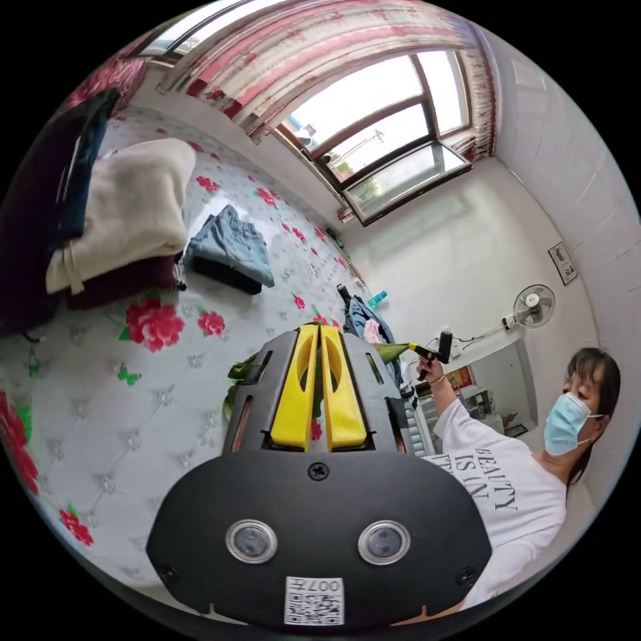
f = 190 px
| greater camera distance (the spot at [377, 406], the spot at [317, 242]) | The spot at [317, 242] |
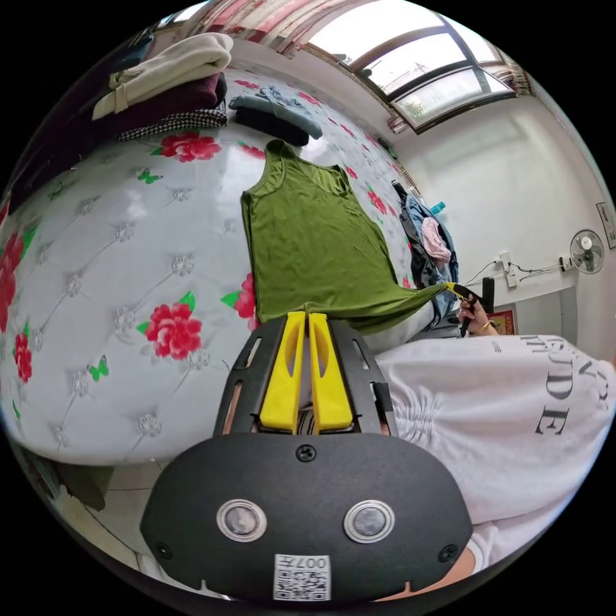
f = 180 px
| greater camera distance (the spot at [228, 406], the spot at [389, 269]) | The spot at [389, 269] |
